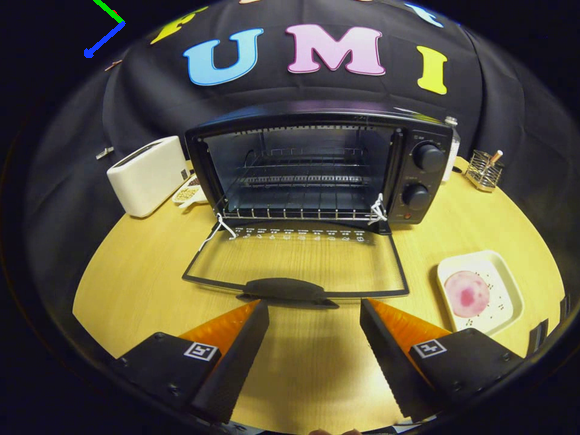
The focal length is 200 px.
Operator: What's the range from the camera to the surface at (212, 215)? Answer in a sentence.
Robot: The surface at (212, 215) sits about 0.375 m away.
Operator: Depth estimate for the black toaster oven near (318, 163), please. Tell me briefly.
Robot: Depth: 0.413 m.
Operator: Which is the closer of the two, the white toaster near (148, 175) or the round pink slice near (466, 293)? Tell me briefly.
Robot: the round pink slice
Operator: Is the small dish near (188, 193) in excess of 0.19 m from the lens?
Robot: Yes.
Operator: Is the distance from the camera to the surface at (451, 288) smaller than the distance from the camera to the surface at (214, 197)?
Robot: Yes.
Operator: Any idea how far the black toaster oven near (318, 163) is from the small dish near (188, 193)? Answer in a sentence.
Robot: I'd say 0.311 m.
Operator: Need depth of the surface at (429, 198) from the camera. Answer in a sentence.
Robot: It's about 0.232 m away.
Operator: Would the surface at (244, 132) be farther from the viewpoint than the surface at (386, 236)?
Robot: No.
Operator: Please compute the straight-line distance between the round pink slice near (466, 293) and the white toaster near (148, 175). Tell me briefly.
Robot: About 0.636 m apart.
